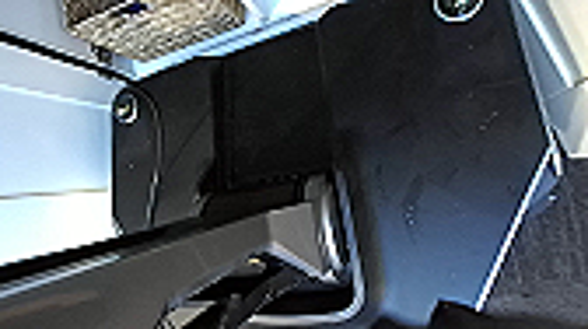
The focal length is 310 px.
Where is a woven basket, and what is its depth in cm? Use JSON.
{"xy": [145, 29], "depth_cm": 62.8}
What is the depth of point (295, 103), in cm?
47.5
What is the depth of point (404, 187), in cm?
37.2
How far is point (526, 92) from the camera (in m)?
0.337
